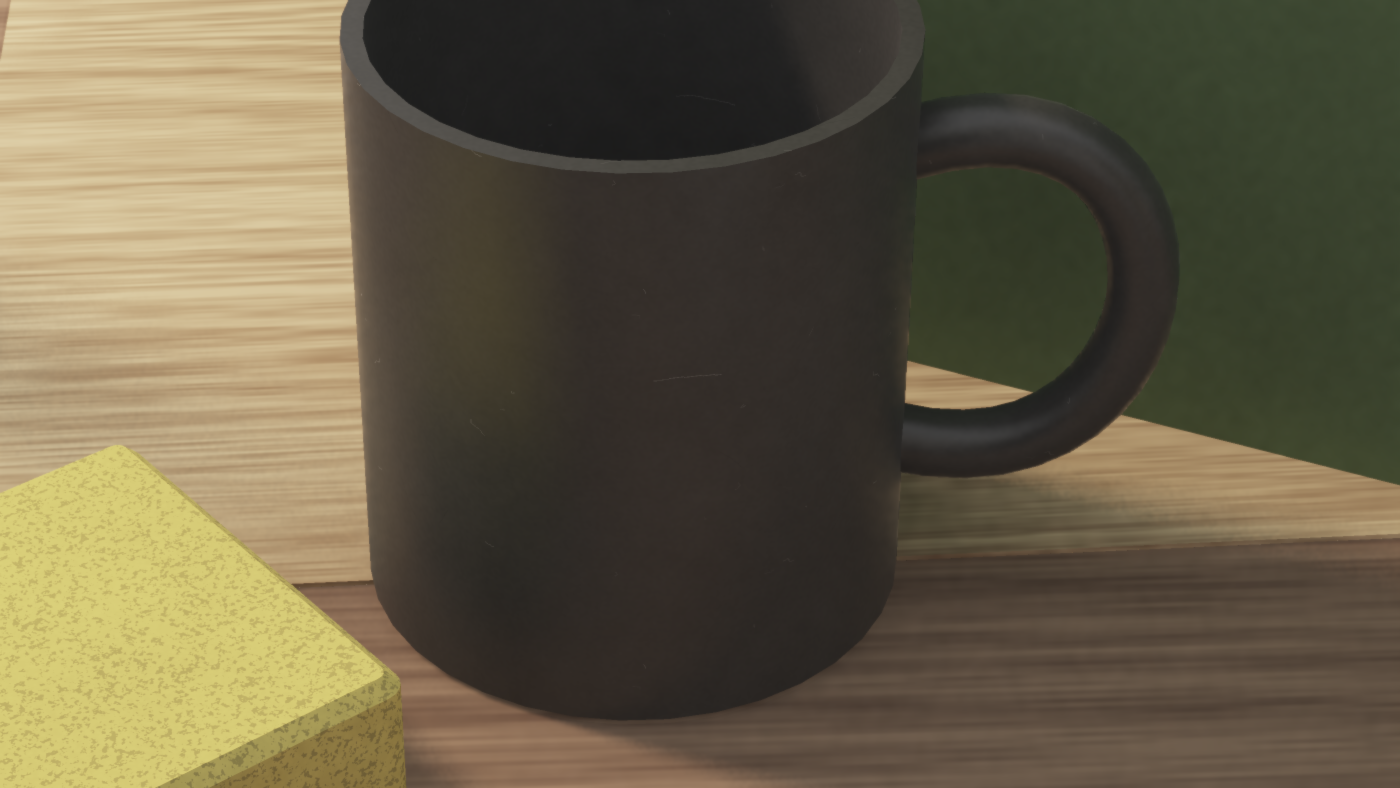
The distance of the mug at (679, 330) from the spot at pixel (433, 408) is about four centimetres.
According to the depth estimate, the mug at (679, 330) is forty-two centimetres from the camera.
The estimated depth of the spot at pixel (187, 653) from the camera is forty-two centimetres.
